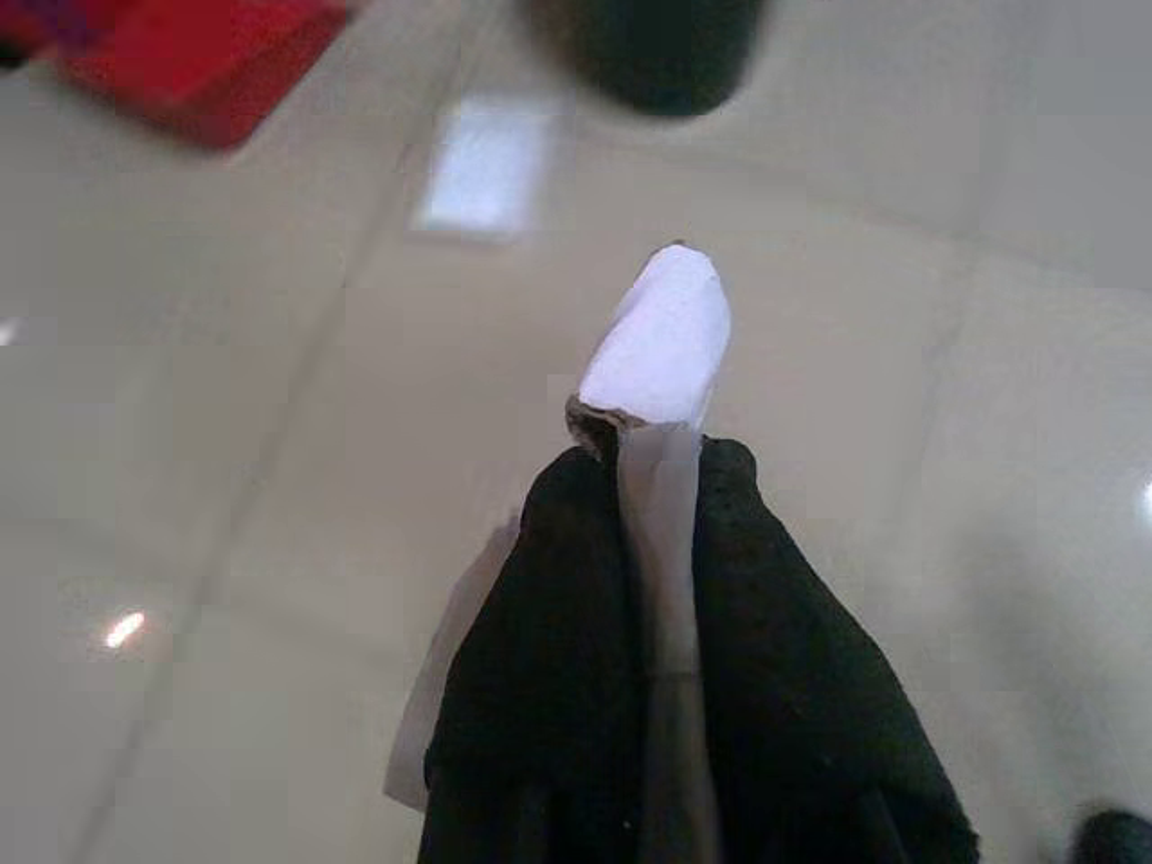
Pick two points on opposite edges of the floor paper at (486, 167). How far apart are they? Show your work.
Actual size ≈ 11.9 cm
Opposite edges: (434, 153), (542, 182)
Size in pixels = √((542 − 434)² + (182 − 153)²) = 112 px
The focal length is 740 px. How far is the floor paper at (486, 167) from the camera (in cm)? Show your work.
Distance = focal length × actual size ÷ size in pixels = 740 × 11.9 ÷ 112 = 78.6 cm
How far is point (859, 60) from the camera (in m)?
0.797
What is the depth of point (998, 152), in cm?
76.3
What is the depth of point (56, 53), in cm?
79.5
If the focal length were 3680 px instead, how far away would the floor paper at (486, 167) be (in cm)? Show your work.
Distance = focal length × actual size ÷ size in pixels = 3680 × 11.9 ÷ 112 = 391.0 cm
